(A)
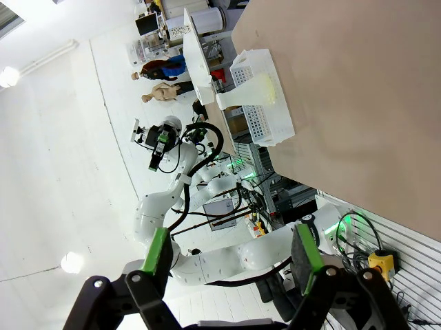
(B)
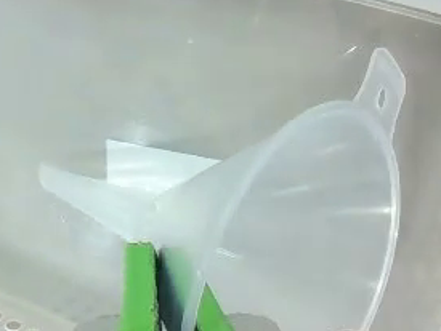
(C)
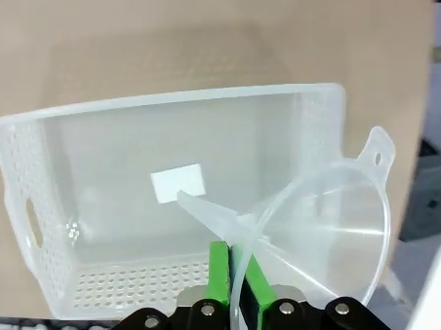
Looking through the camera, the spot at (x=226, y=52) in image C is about 32 cm away.
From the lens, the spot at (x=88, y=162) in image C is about 34 cm away.
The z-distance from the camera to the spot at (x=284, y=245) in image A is 77 cm.
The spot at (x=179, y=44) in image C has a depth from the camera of 31 cm.
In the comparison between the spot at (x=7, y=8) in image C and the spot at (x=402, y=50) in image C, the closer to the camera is the spot at (x=7, y=8) in image C.
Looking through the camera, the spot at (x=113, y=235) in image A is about 430 cm away.
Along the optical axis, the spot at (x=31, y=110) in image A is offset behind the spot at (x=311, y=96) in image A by 309 cm.
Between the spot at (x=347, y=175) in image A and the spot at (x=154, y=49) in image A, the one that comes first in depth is the spot at (x=347, y=175) in image A.
